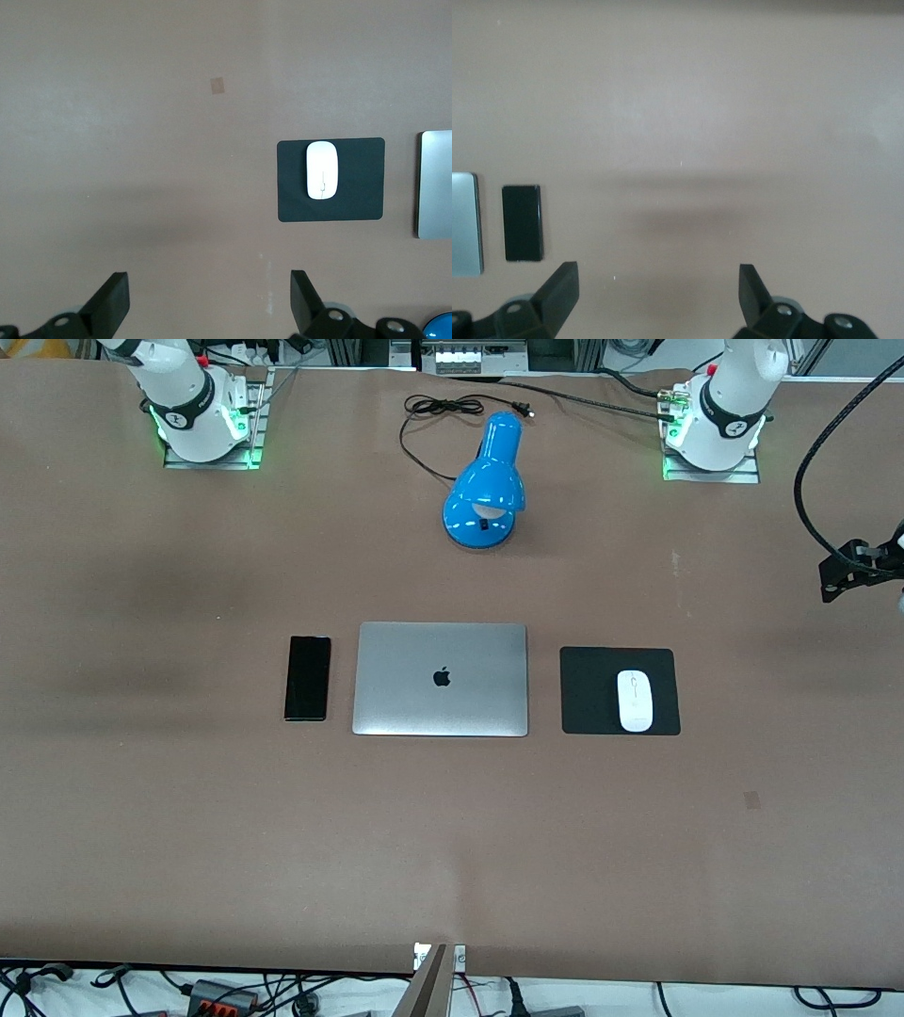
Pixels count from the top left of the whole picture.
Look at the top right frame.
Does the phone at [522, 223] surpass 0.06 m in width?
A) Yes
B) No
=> A)
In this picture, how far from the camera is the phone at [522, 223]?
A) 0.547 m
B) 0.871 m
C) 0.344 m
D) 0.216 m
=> A)
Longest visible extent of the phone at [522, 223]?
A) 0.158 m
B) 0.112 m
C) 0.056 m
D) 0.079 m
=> A)
